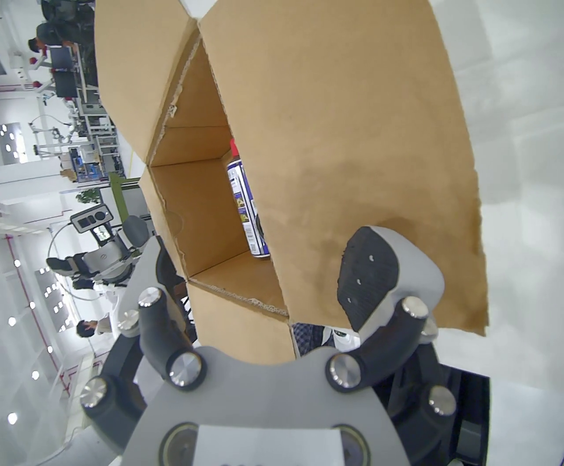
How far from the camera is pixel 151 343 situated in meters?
0.07

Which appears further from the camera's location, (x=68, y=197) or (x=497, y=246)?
(x=68, y=197)

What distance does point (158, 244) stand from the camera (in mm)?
107

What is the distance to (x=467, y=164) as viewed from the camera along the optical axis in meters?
0.08

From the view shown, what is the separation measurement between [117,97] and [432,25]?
1.201ft

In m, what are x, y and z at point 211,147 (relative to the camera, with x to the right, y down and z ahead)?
(-0.111, -0.140, 0.378)

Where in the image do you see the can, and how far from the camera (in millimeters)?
[246,207], 335 millimeters

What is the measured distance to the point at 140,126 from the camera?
0.29m

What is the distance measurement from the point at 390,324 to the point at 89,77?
542.4 centimetres

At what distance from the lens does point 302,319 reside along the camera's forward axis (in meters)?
0.16

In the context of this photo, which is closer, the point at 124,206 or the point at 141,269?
the point at 141,269

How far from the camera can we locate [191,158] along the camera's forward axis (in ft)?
1.31

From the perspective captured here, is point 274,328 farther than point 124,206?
No

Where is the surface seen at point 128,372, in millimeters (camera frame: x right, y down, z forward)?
(-49, 51, 69)

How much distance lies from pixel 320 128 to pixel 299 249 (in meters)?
0.08

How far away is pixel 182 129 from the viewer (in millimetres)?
280

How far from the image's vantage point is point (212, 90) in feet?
0.71

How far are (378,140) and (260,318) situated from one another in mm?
178
